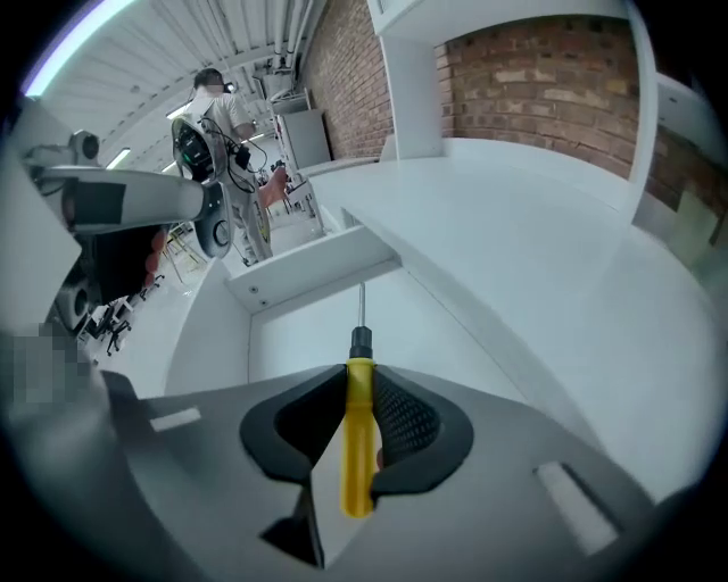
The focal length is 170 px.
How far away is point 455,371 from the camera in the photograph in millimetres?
165

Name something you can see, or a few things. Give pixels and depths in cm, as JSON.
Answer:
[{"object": "screwdriver", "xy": [358, 422], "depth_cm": 9.7}, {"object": "open white drawer", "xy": [308, 279], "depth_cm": 27.9}]

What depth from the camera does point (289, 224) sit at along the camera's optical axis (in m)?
2.685

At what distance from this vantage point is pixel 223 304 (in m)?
0.204

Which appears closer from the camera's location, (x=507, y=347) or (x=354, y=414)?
(x=507, y=347)

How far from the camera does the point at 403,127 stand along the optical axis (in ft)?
1.686

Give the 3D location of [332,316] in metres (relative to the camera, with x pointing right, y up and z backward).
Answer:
(-0.044, -0.045, -0.247)

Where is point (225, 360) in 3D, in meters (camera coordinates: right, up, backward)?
(-0.164, -0.091, -0.165)

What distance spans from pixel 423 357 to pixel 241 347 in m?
0.243

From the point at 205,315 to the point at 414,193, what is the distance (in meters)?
0.297

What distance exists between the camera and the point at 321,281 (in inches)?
11.48

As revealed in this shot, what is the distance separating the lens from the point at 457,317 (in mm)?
205

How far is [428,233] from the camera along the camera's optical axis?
12.1 cm

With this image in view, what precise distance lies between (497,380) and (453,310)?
9.9 cm

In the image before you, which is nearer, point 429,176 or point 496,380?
point 496,380

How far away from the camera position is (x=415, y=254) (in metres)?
0.110

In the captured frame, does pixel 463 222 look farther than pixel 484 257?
Yes

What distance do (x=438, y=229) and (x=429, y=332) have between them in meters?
0.134
